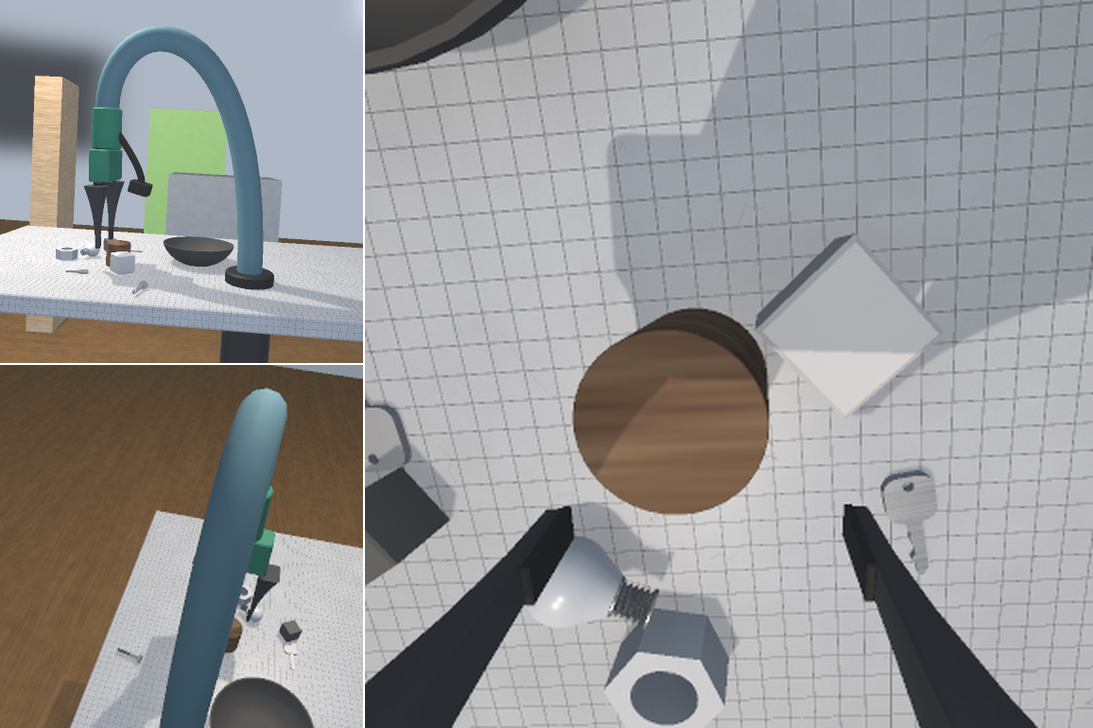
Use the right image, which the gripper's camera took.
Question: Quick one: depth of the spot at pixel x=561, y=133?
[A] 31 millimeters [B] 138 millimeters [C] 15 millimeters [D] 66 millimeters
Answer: B

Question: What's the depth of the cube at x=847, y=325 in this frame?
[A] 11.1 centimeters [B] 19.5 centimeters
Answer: A

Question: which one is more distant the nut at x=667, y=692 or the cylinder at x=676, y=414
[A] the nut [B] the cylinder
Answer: A

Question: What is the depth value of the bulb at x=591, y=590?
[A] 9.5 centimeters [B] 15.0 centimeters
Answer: B

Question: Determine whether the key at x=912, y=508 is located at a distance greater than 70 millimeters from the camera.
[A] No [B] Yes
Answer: B

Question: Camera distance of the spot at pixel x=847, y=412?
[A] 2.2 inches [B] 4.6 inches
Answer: B

